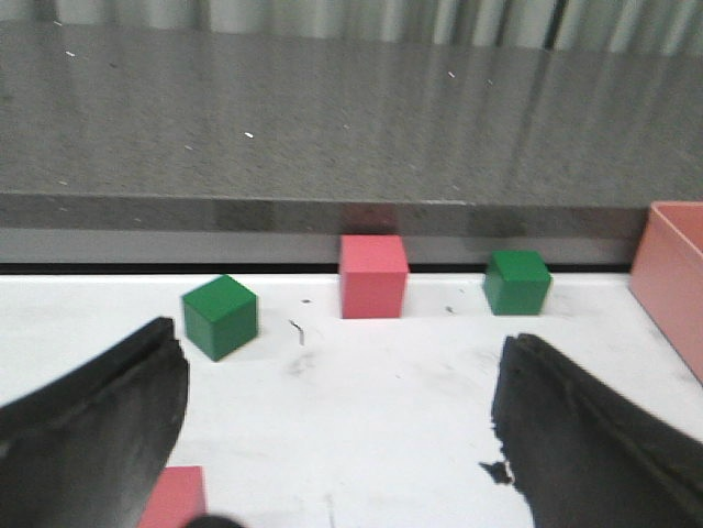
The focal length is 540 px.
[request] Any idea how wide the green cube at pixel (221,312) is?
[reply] Probably around 73 mm.
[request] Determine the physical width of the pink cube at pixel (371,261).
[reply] Probably around 62 mm.
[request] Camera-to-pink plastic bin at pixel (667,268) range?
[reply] Around 536 mm.
